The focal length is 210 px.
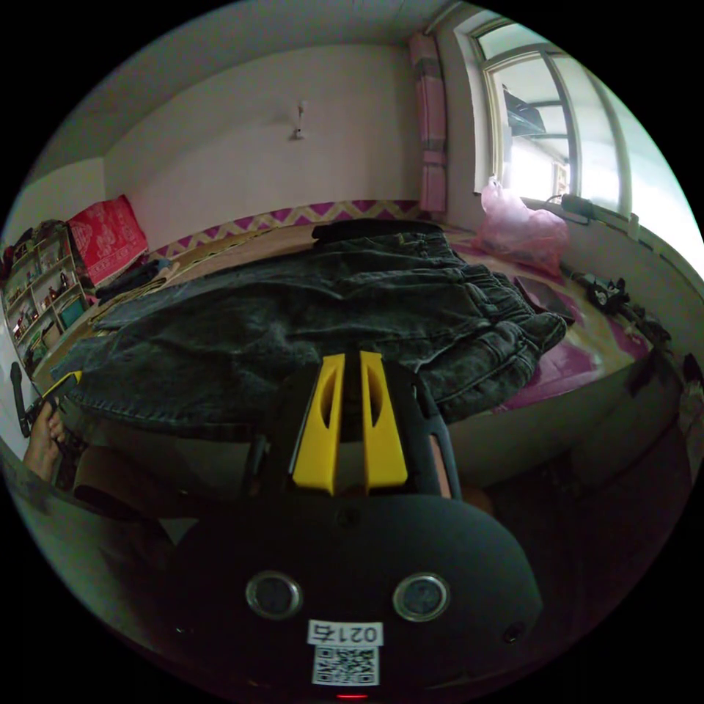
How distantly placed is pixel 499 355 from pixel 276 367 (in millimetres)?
253

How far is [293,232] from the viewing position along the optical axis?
3.938 ft

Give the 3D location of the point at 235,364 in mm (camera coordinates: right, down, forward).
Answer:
(-148, 10, 237)

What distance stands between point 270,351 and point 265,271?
1.330 feet

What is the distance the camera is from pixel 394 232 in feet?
1.862

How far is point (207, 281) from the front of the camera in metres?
0.554

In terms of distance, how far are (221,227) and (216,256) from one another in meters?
1.312

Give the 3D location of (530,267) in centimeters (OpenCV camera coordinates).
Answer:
(68.5, -34.5, 59.6)

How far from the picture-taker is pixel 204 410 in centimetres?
19.1

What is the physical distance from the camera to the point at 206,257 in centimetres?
93.5

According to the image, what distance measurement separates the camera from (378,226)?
584 millimetres

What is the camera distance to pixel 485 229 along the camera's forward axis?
2.218 feet

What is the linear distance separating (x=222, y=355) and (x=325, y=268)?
332mm

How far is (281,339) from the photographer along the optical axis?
0.256 metres

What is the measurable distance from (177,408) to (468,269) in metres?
0.487

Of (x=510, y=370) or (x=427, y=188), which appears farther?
(x=427, y=188)

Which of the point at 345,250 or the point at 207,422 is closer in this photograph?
the point at 207,422

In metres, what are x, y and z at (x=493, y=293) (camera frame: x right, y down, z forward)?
(0.219, -0.098, 0.279)

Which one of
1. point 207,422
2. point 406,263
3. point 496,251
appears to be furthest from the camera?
point 496,251

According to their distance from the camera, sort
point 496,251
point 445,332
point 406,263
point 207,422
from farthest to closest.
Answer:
point 496,251
point 406,263
point 445,332
point 207,422

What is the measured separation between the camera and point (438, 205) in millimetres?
1476

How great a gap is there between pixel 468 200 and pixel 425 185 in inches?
17.65

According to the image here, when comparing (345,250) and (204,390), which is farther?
(345,250)
